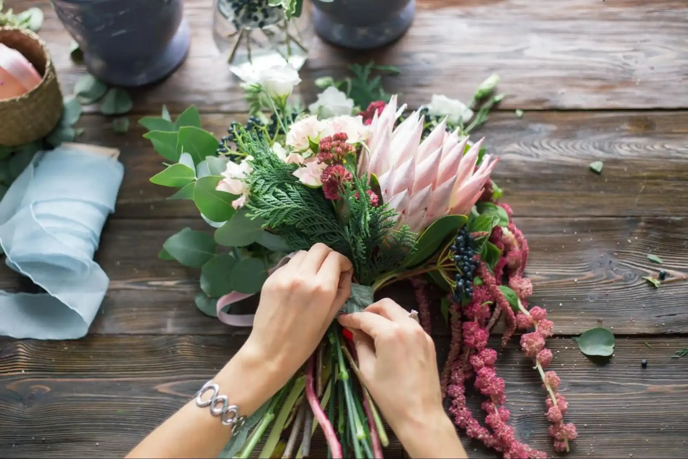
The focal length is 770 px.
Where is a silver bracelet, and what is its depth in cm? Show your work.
Pixel: (222, 410)
Endpoints: (201, 387), (241, 427)
Apparent size = √((241 − 201)² + (427 − 387)²) = 57 px
True size ≈ 5.1 cm
Distance = focal length × true size / apparent size = 770 × 5.1 / 57 = 68.9 cm
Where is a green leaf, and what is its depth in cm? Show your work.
Pixel: (435, 237)
Endpoints: (405, 265), (465, 215)
Apparent size = √((465 − 405)² + (265 − 215)²) = 78 px
True size ≈ 8.0 cm
Distance = focal length × true size / apparent size = 770 × 8.0 / 78 = 79.0 cm
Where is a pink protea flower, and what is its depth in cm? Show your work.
Pixel: (422, 168)
Endpoints: (370, 133), (473, 203)
Apparent size = √((473 − 370)² + (203 − 133)²) = 125 px
True size ≈ 12.3 cm
Distance = focal length × true size / apparent size = 770 × 12.3 / 125 = 75.8 cm
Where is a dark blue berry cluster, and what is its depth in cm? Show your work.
Pixel: (464, 264)
Endpoints: (459, 302), (464, 226)
Apparent size = √((464 − 459)² + (302 − 226)²) = 76 px
True size ≈ 7.8 cm
Distance = focal length × true size / apparent size = 770 × 7.8 / 76 = 79.0 cm
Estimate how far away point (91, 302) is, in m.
0.900
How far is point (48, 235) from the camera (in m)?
0.899
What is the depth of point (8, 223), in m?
0.919
